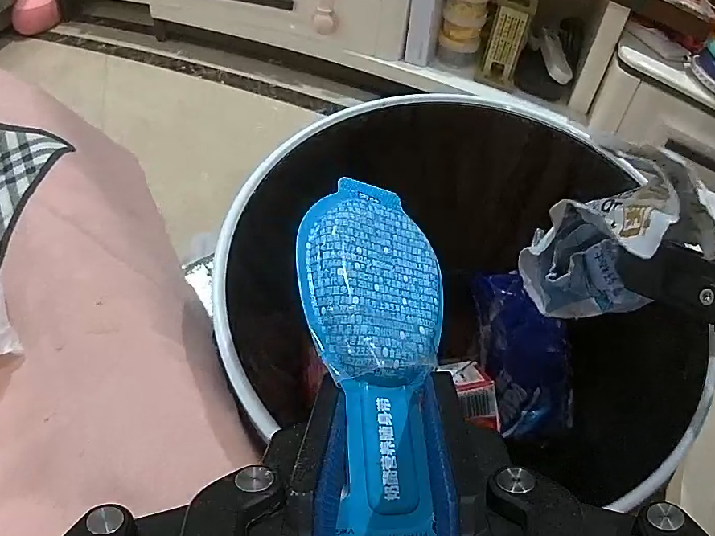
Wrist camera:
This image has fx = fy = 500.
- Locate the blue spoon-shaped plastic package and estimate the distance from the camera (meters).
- (370,281), 0.119 m
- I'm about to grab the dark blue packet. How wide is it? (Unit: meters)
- 0.049 m.
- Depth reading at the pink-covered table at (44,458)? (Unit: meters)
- 0.137 m.
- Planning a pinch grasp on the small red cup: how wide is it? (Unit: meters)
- I can't spot any small red cup.
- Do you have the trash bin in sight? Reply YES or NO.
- YES.
